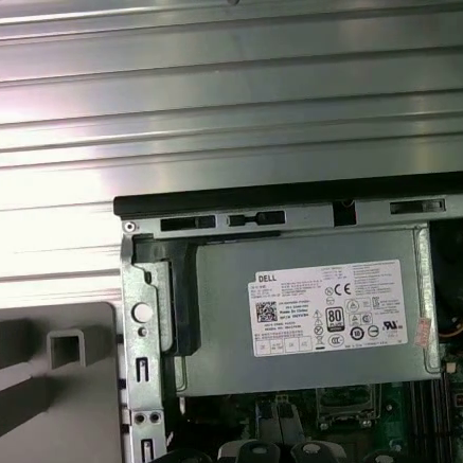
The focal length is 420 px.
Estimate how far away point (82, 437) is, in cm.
36.3
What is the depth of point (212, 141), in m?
0.378
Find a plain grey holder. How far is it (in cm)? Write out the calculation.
Position in the image: (85, 344)
Opposite edges: (47, 350), (110, 344)
Size in pixels = √((110 − 47)² + (350 − 344)²) = 63 px
Physical size ≈ 5.3 cm
Distance from the camera = focal length × physical size ÷ size in pixels = 420 × 5.3 ÷ 63 = 35.3 cm
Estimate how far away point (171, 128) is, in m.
0.379
